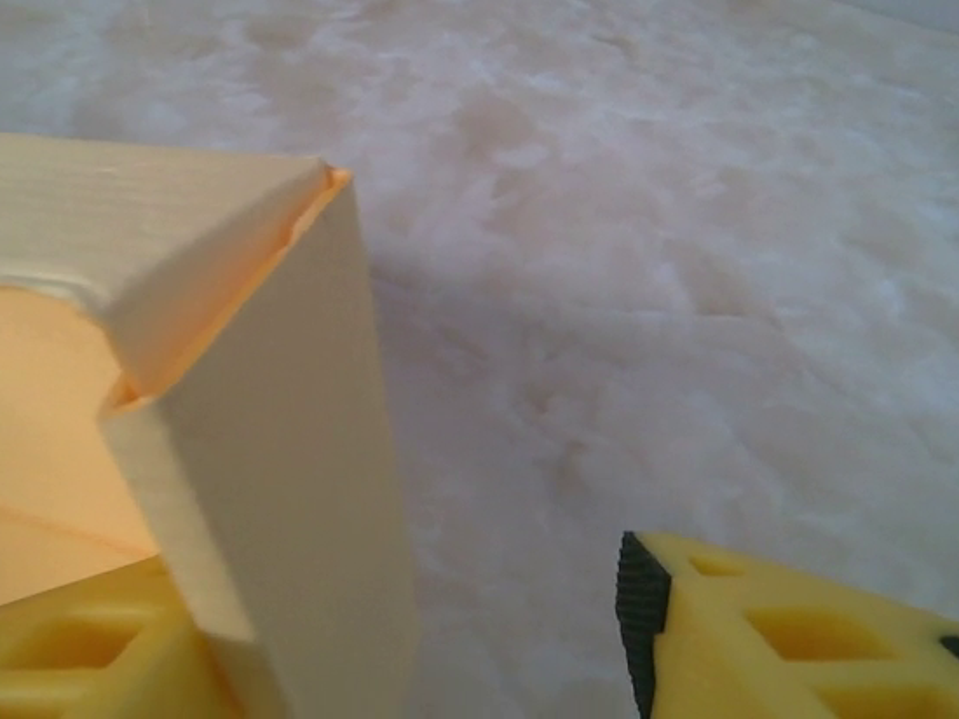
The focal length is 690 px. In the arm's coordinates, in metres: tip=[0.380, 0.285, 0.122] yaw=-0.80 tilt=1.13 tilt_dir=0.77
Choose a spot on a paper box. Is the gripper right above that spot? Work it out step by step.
Paper box: at (133, 351)
Spot straight below the gripper: (444, 703)
Gap right in the image ~ -0.025 m
Gap up in the image ~ -0.001 m
Image right, in the arm's axes = (cos(yaw), sin(yaw)) = (cos(-0.80), sin(-0.80)) = (0.697, -0.717)
Image up, in the arm's axes = (-sin(yaw), cos(yaw)) = (0.717, 0.697)
Move = gap right * image right + gap up * image up = -0.025 * (0.697, -0.717) + (-0.001) * (0.717, 0.697) = (-0.018, 0.017) m
New position = tip + move = (0.380, 0.285) + (-0.018, 0.017) = (0.362, 0.302) m
Distance to move = sqrt((-0.018)**2 + 0.017**2) = 0.025 m
Lined up (within 0.02 m)? 0.025 >= 0.02, so no
